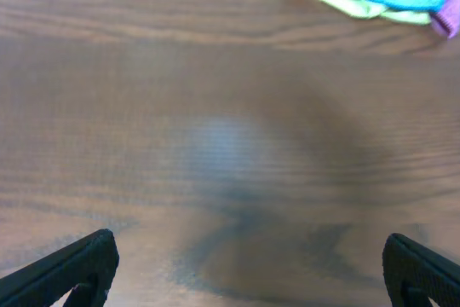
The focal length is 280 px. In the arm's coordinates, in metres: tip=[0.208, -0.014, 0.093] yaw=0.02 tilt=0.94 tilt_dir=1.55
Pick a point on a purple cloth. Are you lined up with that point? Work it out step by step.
Purple cloth: at (447, 20)
Spot straight below the gripper: (238, 278)
Gap right in the picture ~ 0.216 m
Gap up in the picture ~ 0.251 m
Picture right, in the arm's axes = (cos(yaw), sin(yaw)) = (cos(0.02), sin(0.02)) = (1.000, 0.020)
Picture up, in the arm's axes = (-sin(yaw), cos(yaw)) = (-0.020, 1.000)
Move = gap right * picture right + gap up * picture up = 0.216 * (1.000, 0.020) + 0.251 * (-0.020, 1.000) = (0.211, 0.255) m
Goal = tip + move = (0.208, -0.014) + (0.211, 0.255) = (0.419, 0.241) m
Length of the move = sqrt(0.211**2 + 0.255**2) = 0.331 m
Lined up (within 0.02 m)? 0.331 >= 0.02, so no
